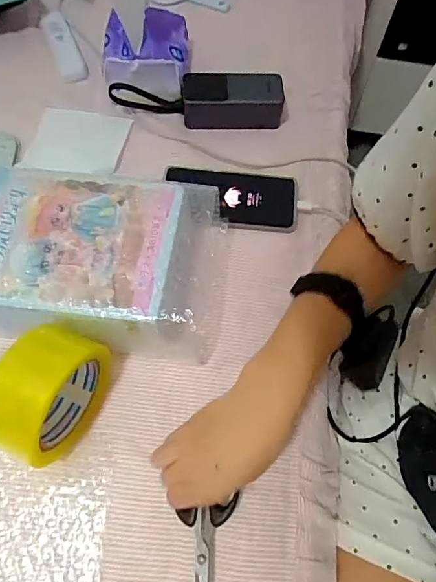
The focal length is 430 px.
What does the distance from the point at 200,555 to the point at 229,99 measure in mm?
503

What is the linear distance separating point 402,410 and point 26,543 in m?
0.380

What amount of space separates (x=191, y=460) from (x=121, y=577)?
0.130 m

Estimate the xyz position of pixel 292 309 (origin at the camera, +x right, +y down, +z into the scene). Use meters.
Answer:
(0.065, 0.016, 0.366)

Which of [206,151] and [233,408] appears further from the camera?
[206,151]

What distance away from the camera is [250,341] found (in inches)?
17.67

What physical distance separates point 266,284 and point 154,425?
19.1 centimetres

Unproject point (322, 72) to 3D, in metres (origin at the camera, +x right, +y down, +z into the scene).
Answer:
(0.167, -0.347, 0.671)

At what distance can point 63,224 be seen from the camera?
41.2cm

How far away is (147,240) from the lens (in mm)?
405

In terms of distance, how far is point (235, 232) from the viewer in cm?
50.0

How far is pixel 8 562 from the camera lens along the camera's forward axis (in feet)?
1.190

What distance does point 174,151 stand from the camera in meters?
0.545

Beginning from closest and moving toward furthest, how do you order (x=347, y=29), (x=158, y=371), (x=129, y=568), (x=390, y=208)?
(x=390, y=208)
(x=129, y=568)
(x=158, y=371)
(x=347, y=29)

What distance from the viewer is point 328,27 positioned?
28.36 inches

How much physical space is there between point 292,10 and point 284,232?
43.5 centimetres

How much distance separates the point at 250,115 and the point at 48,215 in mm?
301

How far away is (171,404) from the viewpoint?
0.422 m

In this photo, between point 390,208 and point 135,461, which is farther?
point 135,461

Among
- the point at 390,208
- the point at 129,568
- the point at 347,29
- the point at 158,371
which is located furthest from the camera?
the point at 347,29

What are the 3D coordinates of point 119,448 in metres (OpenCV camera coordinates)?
(-0.090, 0.146, 0.402)

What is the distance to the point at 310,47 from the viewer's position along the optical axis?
701mm
